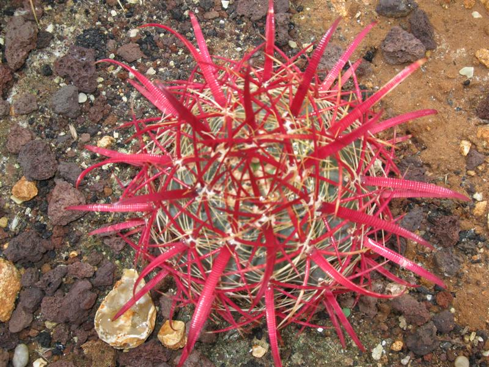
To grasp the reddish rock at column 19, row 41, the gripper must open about 21 mm.
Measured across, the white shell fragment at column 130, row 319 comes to 35 mm.
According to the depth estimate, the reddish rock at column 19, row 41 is 517 mm from the camera.
